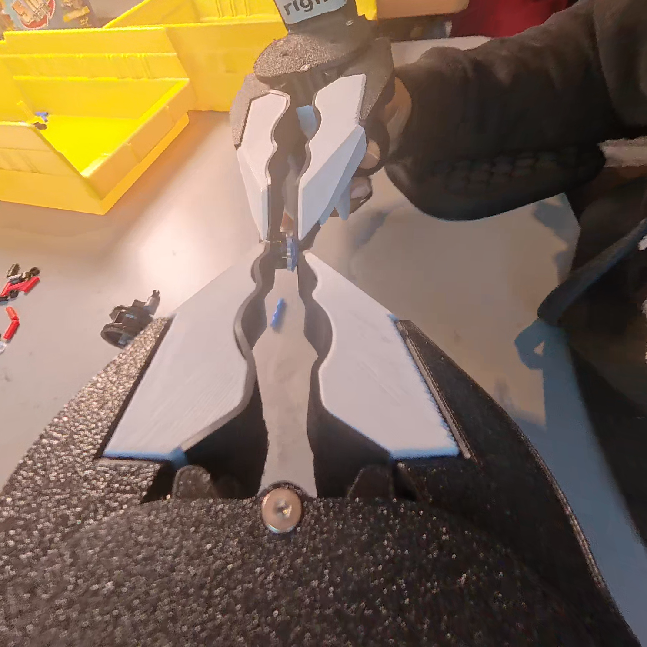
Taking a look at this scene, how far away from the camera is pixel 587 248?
0.265 m

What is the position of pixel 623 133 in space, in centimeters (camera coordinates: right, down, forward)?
(25.1, -16.4, 30.5)

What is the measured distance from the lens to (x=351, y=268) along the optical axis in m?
0.278

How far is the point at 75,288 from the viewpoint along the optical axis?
278mm

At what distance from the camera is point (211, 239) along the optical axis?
0.303 metres

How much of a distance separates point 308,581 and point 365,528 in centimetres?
1.0

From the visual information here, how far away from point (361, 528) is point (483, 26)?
41.72 inches

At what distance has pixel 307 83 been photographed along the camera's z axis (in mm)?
184

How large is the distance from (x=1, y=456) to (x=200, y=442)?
235mm

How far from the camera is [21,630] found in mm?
42

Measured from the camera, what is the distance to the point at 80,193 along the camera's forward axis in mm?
300

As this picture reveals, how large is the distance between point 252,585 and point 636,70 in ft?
1.234

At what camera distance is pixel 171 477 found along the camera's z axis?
0.063 metres

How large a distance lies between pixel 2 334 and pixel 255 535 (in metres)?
0.320

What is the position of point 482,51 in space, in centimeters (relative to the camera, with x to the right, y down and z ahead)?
(12.5, -21.9, 27.1)

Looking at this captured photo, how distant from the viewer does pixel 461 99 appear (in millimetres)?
265

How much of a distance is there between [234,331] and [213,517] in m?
0.046

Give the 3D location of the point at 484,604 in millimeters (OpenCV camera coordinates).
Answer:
(19, 34, 49)
